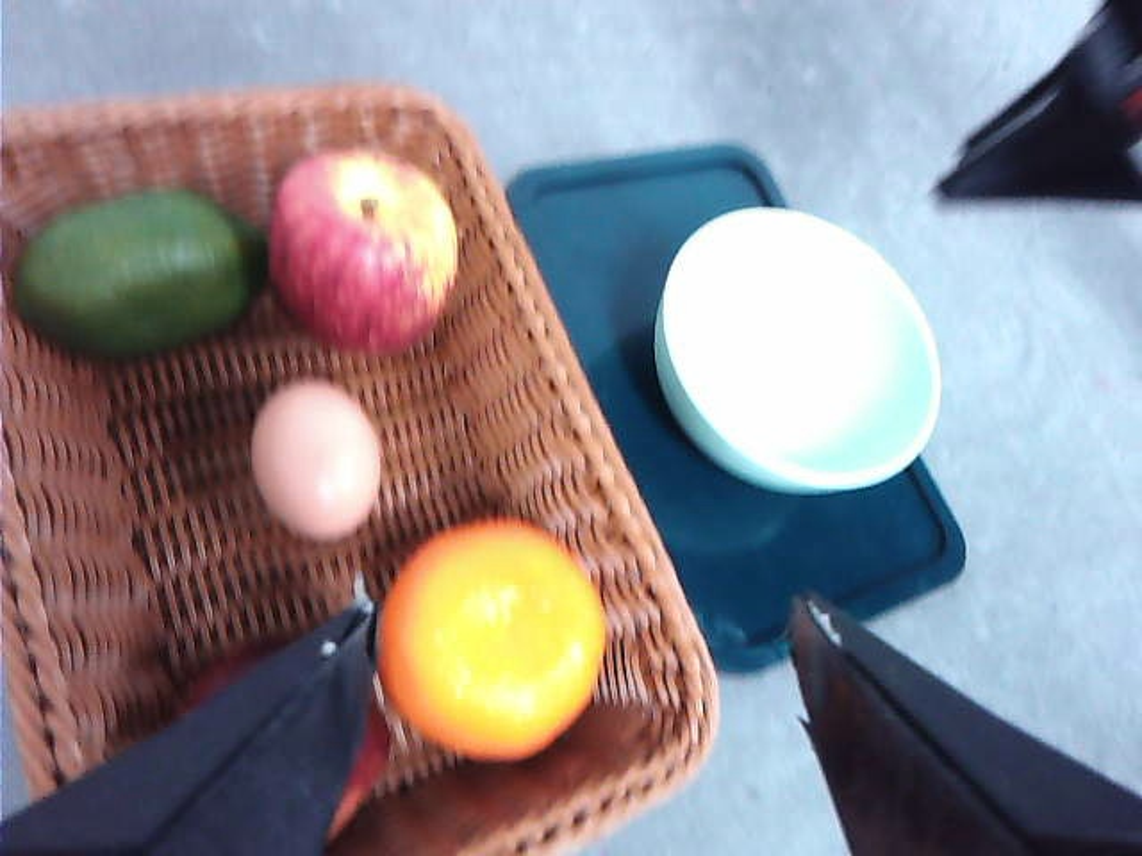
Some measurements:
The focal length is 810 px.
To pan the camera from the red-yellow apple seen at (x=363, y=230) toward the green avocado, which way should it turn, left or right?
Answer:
Left
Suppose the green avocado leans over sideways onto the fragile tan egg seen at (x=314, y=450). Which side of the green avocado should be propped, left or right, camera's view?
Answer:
Right
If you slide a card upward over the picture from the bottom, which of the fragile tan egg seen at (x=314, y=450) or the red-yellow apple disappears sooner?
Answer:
The fragile tan egg
